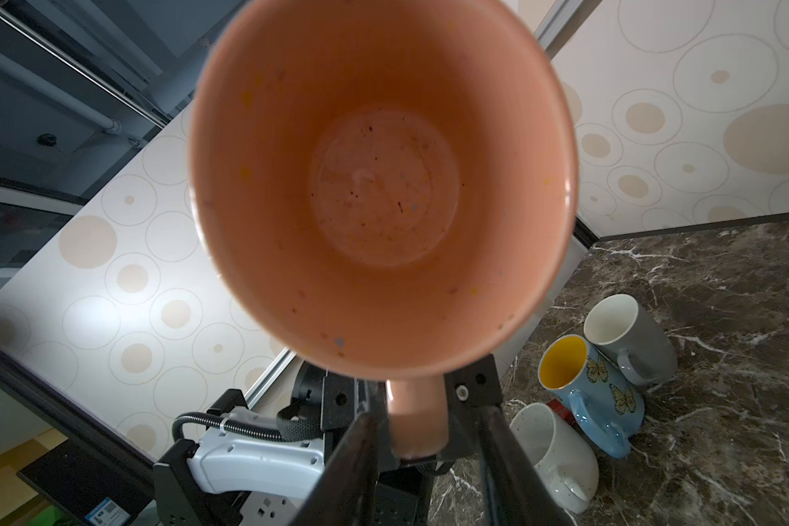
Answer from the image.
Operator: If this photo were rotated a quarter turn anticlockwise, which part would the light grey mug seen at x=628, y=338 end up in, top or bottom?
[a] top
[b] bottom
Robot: a
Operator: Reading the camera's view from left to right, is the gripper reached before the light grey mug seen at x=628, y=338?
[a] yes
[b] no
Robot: a
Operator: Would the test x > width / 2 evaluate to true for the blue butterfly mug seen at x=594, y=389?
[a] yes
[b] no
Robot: a
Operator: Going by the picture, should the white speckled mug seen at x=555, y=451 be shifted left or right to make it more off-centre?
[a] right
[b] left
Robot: a
